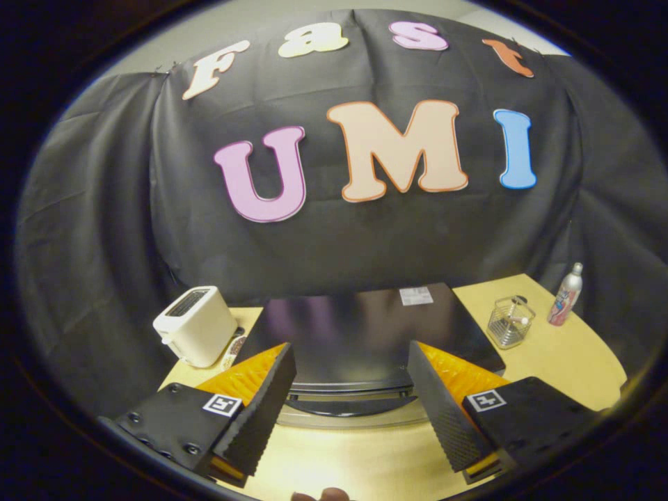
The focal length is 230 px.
Comparing the white slot toaster located at <195, 323> and the point at <456, 169>, the smaller distance from the camera belongs to the white slot toaster located at <195, 323>.
Looking at the point at <211, 259> and the toaster oven located at <362, 320>, the one further back is the point at <211, 259>.
Measured from the camera, the closer of the point at <442, 161> and the point at <319, 330> is the point at <319, 330>.
The depth of the point at <476, 335> is 210 mm.
By my estimate, the point at <415, 145> is 497 mm from the camera.
